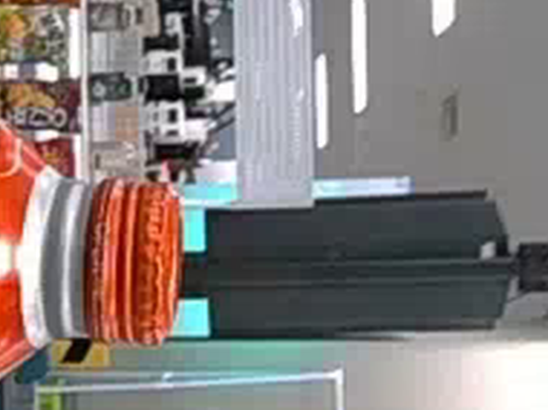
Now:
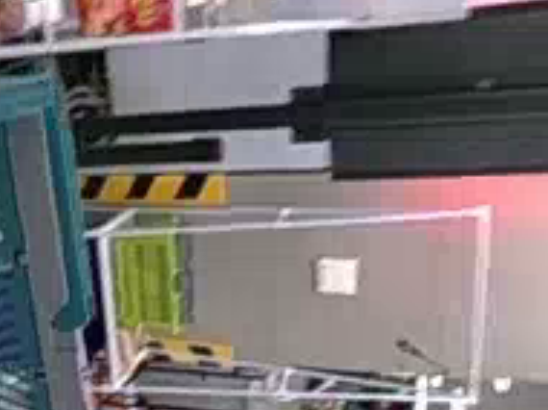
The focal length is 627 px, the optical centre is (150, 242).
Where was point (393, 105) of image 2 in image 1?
[261, 269]
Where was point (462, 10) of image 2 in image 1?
[310, 199]
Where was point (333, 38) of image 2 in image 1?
[209, 217]
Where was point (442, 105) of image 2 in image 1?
[300, 270]
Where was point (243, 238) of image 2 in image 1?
[125, 401]
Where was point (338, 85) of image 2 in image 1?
[216, 251]
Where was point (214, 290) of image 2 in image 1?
out of view
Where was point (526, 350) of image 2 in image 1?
out of view
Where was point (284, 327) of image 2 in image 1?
out of view
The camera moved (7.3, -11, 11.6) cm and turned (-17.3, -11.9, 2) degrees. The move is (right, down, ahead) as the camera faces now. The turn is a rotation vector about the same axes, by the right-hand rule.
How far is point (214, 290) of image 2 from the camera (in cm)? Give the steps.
Same point in image 1: out of view, so can't triangulate
Depth ≈ 231.0 cm
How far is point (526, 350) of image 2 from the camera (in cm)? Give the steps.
Same point in image 1: out of view, so can't triangulate
Depth ≈ 201.7 cm
